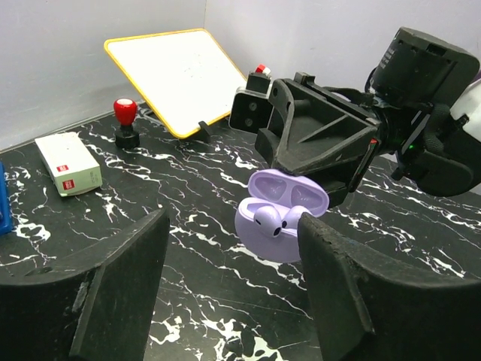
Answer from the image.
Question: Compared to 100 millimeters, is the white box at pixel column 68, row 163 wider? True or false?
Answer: false

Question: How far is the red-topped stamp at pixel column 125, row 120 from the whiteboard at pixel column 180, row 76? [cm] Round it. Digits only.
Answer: 16

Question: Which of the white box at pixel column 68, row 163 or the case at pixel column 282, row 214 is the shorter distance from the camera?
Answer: case

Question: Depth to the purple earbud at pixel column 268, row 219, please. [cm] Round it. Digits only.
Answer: 16

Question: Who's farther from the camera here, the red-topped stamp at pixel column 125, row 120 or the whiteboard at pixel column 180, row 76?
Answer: whiteboard

